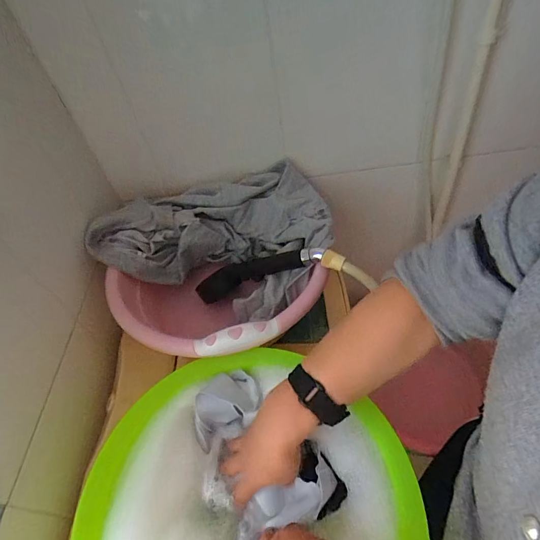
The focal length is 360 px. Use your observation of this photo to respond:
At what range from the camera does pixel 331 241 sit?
1.936ft

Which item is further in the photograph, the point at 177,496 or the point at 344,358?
the point at 177,496

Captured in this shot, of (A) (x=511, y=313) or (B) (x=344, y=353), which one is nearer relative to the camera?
(A) (x=511, y=313)

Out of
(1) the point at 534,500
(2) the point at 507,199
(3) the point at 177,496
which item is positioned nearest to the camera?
(1) the point at 534,500

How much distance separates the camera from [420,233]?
77.9cm

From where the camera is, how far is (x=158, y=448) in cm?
46.0

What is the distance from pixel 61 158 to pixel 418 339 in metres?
0.654

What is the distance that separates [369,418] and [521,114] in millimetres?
591

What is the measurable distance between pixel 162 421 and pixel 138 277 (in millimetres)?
261

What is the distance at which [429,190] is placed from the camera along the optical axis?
0.722 metres

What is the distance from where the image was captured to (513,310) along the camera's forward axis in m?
0.277

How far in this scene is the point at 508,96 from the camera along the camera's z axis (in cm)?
61.4

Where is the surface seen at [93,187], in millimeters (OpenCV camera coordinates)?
(-339, -158, 699)

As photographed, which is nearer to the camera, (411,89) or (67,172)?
(411,89)

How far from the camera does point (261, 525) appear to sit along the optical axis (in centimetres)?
42.8

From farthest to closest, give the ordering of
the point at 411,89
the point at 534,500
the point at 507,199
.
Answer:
the point at 411,89 > the point at 507,199 > the point at 534,500

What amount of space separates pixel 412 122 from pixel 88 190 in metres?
0.608

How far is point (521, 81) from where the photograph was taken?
59.9 cm

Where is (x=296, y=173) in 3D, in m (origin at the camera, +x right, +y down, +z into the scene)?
(0.050, -0.182, 0.688)

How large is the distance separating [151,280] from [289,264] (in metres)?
0.248

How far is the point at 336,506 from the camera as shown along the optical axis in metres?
0.425

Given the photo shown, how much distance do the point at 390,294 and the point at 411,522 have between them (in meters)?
0.239

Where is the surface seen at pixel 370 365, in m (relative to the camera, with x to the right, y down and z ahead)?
(0.099, 0.094, 0.358)
